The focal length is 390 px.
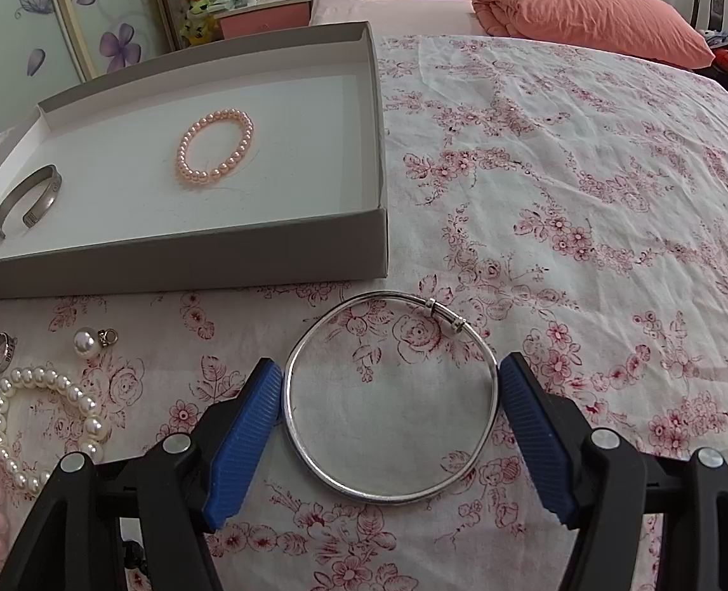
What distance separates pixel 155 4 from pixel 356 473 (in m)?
2.384

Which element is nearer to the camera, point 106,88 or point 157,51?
point 106,88

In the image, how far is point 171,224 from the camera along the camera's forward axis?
17.2 centimetres

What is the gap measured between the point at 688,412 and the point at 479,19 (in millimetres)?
1427

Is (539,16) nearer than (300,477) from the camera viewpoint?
No

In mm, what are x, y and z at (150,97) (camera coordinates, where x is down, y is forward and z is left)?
(-157, 258, 180)

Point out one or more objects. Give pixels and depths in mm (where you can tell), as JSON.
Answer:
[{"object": "thin silver bangle", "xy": [393, 496]}, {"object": "box", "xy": [171, 274], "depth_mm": 136}]

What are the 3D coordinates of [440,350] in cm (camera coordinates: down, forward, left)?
(1.9, 12.9, -2.6)

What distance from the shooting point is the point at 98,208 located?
18.7 cm

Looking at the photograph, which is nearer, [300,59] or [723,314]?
[723,314]

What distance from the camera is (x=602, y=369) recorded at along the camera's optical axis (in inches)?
4.64

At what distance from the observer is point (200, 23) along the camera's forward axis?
4.917ft

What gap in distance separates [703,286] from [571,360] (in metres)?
0.087

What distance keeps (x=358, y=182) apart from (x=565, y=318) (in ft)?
0.354

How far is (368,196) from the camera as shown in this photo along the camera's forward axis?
0.550 feet

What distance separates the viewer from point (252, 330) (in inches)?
5.48

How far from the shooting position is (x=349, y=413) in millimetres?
120

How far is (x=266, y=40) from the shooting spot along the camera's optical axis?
24.1 centimetres
